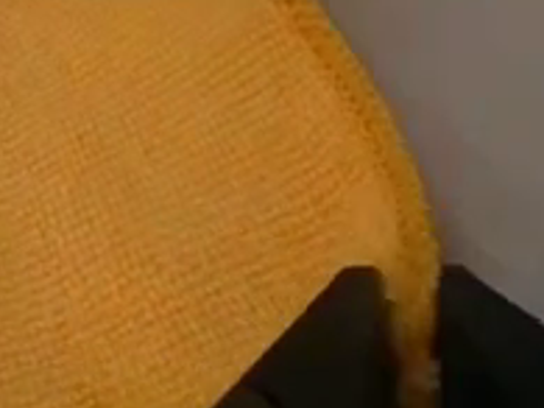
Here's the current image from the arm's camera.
- the point at (213, 230) observed depth: 12.3 cm
- distance camera to the point at (79, 29): 14.0 cm
- the point at (235, 342) observed depth: 11.7 cm
- greater camera distance (the point at (152, 135), the point at (531, 85)): The point at (152, 135)
- distance camera to the point at (32, 347): 12.7 cm
- range to the point at (313, 74): 11.9 cm
